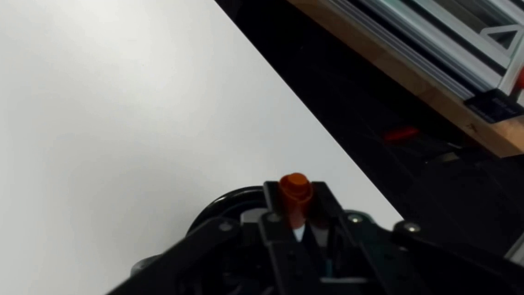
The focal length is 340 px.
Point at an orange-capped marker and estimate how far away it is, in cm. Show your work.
Pixel: (296, 187)
Edge pixels: (292, 173), (304, 220)
Apparent size = √((304 - 292)² + (220 - 173)²) = 49 px
Actual size ≈ 2.3 cm
Distance from the camera = focal length × actual size / apparent size = 340 × 2.3 / 49 = 16.0 cm
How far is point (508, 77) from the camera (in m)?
0.313
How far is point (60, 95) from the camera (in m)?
0.283
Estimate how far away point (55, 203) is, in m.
0.272
